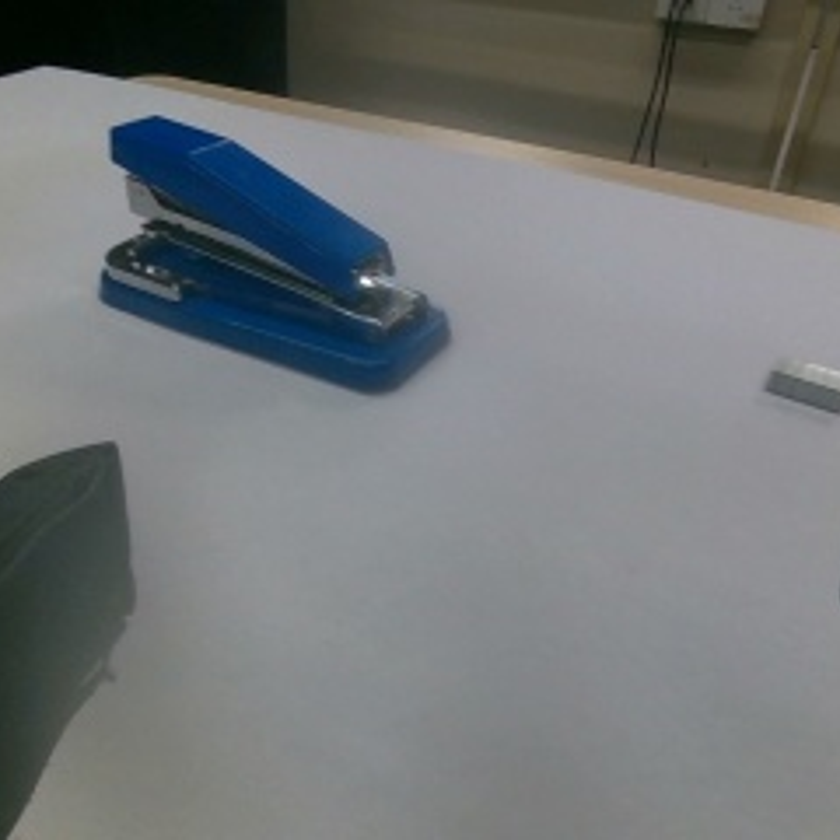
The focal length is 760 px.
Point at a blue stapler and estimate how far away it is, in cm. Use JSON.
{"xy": [253, 271], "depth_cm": 26.3}
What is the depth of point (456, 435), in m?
0.227
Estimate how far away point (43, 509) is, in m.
0.072
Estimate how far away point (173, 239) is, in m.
0.277
